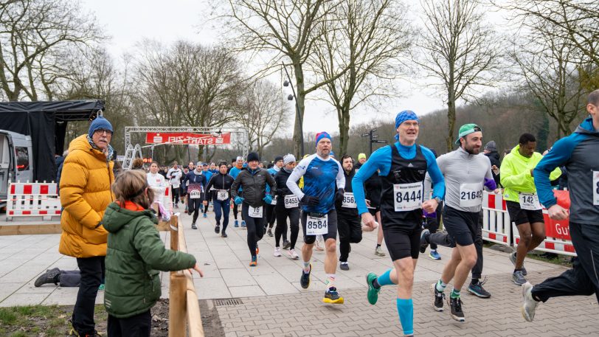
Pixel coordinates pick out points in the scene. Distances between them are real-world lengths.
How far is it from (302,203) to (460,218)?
6.50 feet

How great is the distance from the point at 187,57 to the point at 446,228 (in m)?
40.1

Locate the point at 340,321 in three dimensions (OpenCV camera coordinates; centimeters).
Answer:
(43, 161, 497)

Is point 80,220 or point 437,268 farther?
point 437,268

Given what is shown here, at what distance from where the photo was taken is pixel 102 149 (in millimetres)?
4441

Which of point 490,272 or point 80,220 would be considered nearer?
point 80,220

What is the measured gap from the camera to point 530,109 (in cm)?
3166

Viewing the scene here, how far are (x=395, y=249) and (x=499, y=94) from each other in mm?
27411

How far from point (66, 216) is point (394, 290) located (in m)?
4.09

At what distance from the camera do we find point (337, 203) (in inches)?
263

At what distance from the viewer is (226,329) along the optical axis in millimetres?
4723

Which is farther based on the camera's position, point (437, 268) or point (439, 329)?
point (437, 268)

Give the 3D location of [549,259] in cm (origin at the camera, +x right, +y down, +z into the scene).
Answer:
(442, 160, 833)

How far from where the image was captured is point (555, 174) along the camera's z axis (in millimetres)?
6605

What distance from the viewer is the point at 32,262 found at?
26.4 feet

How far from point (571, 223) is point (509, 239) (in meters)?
5.98

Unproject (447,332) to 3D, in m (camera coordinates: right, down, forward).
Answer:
(1.43, 1.59, 4.57)

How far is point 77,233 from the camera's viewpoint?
4227 millimetres

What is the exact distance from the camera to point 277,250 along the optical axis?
9.23 metres

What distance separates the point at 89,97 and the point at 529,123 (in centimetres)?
4110

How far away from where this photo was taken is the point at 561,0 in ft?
38.8

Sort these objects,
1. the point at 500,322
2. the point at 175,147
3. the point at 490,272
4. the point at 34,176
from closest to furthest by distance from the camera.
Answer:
1. the point at 500,322
2. the point at 490,272
3. the point at 34,176
4. the point at 175,147

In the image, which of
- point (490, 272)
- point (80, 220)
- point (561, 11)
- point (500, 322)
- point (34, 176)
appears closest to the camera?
point (80, 220)
